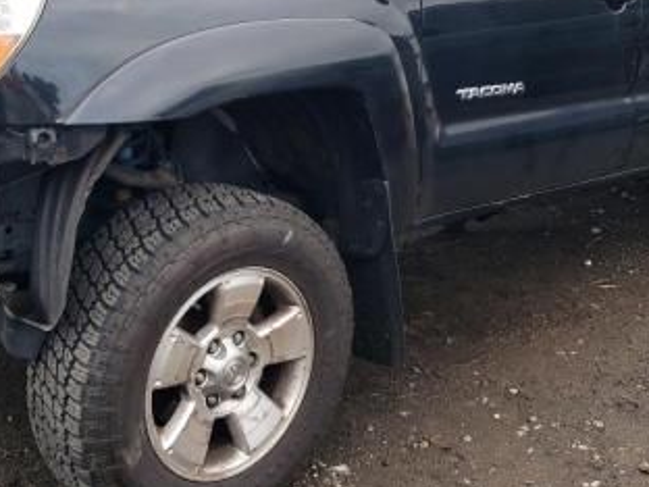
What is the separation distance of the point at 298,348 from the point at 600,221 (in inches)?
121

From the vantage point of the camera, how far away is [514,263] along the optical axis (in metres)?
4.78

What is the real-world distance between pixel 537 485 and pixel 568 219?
265 centimetres

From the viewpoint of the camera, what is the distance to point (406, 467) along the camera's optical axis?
3069mm

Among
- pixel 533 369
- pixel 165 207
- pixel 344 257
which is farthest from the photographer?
pixel 533 369

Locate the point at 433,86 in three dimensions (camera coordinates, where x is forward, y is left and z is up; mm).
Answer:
(2971, -300, 432)

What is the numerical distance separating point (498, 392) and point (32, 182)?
5.88 feet

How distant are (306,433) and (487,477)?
0.54m

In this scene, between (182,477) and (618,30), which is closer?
(182,477)

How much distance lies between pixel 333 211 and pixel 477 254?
1981 mm

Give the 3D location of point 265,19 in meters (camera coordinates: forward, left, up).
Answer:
(2.52, 0.14, 0.53)

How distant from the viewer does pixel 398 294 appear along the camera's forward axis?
303 centimetres

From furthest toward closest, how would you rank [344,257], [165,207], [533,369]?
1. [533,369]
2. [344,257]
3. [165,207]

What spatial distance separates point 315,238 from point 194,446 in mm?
578

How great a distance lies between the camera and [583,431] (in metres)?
3.31

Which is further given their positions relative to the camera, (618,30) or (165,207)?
(618,30)

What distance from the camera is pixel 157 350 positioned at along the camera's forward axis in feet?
8.06

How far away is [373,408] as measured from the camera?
339cm

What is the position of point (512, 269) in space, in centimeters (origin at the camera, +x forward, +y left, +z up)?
(470, -80, -11)

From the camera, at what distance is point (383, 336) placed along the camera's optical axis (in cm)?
306

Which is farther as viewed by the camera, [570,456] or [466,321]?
[466,321]

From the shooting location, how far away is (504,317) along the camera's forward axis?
13.6 feet

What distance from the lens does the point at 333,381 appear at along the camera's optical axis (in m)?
2.86
